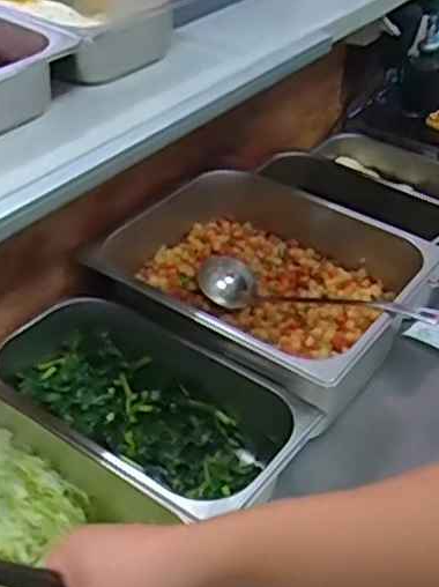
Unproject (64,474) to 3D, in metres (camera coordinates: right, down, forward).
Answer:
(-0.145, 0.170, 0.679)

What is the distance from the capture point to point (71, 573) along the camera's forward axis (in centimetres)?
39.7

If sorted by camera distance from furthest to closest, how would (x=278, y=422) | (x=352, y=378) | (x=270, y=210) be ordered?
1. (x=270, y=210)
2. (x=352, y=378)
3. (x=278, y=422)

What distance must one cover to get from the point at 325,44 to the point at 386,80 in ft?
1.061

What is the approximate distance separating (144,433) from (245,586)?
0.417 m

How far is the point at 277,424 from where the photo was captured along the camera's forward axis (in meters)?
0.704

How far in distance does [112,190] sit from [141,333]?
15.6 cm

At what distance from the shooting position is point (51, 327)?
80.3 centimetres

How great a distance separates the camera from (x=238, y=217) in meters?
0.924

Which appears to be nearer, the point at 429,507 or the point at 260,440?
the point at 429,507

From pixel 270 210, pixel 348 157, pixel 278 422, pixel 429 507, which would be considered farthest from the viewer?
pixel 348 157

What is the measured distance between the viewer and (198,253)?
88.5 cm

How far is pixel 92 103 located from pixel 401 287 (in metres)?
0.398

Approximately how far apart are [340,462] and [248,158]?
44.2 cm

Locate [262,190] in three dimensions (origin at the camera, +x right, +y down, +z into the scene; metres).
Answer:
(0.052, -0.122, 0.876)

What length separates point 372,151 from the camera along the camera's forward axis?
1.140 meters

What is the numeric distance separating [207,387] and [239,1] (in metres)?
0.450

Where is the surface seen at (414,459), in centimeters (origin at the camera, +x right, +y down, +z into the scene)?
(20.8, 17.8, 75.7)

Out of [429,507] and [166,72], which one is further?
[166,72]

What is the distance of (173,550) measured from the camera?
36.4 cm

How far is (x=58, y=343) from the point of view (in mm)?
801

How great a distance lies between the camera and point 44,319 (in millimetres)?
786
